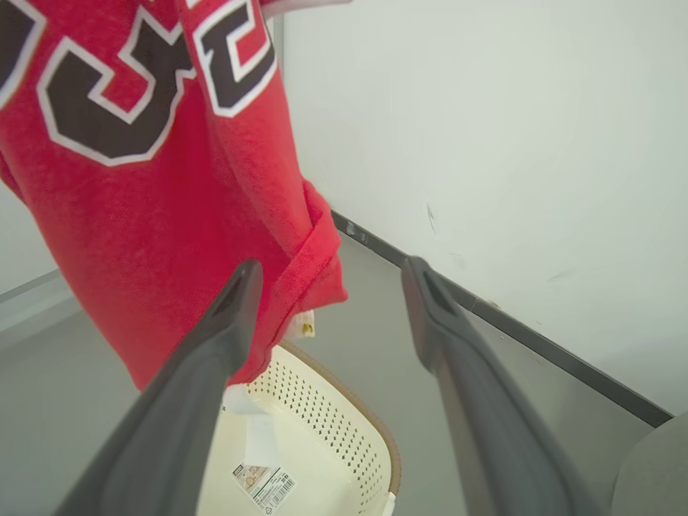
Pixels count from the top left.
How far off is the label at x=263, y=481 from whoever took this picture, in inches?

The depth is 20.9 in.

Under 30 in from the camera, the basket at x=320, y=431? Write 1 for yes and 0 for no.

1

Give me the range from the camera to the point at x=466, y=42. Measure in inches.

Around 25.0 in.

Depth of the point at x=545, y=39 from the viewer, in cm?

Its depth is about 56.4 cm.

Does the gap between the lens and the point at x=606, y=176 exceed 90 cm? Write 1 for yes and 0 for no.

0

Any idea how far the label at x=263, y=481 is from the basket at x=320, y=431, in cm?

~12.0 cm

